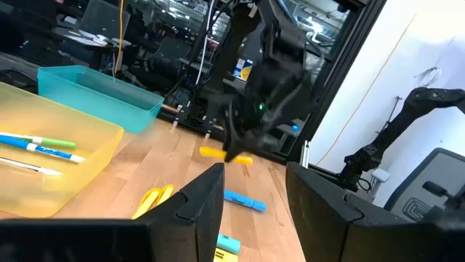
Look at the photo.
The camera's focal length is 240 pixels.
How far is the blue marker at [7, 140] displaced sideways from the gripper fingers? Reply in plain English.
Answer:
To line the gripper up with the blue marker at [7, 140], it needs to move 0.35 m left.
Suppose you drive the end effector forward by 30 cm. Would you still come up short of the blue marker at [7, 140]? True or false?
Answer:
False
